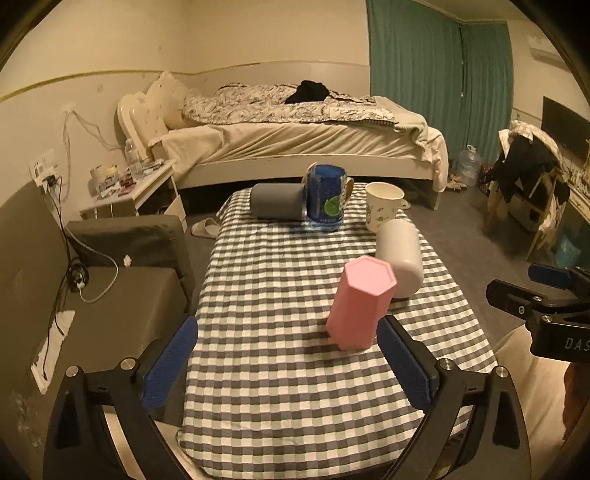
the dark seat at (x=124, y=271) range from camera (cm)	64.5
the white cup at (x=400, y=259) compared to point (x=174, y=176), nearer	white cup at (x=400, y=259)
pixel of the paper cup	(x=384, y=205)
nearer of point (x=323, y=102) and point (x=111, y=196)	point (x=111, y=196)
